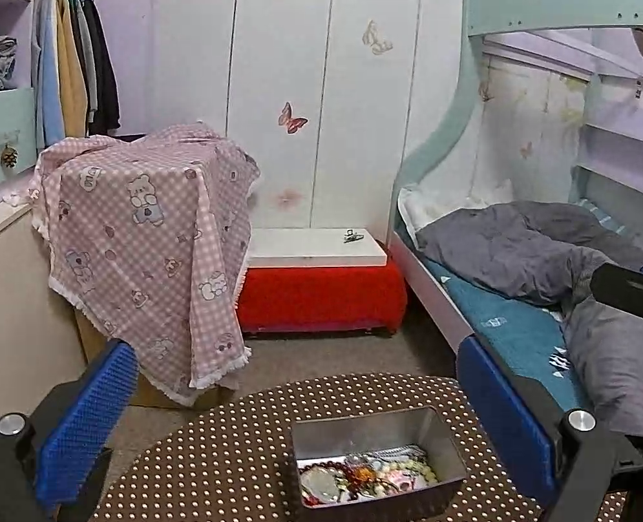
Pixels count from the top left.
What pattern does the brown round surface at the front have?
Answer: It is covered in small, light-coloured dots.
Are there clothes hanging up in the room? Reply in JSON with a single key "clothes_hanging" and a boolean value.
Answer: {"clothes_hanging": true}
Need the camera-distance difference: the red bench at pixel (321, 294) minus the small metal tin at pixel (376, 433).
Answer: 1.21 metres
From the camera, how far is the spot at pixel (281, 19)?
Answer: 1.41 metres
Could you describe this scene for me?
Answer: This is a bedroom with a bed on the right under a rumpled grey cover, and a pink checked blanket with bears draped over something on the left. A low red piece with a white top sits against the pale panelled wall, which has butterfly decorations. In front, an open box of colourful beads and jewellery rests on a brown dotted surface between two blue gripper fingers.
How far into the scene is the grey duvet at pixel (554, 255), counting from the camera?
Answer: 1.15 metres
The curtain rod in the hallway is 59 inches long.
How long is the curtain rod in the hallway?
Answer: The curtain rod in the hallway is 59 inches long.
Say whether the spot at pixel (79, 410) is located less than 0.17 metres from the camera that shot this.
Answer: yes
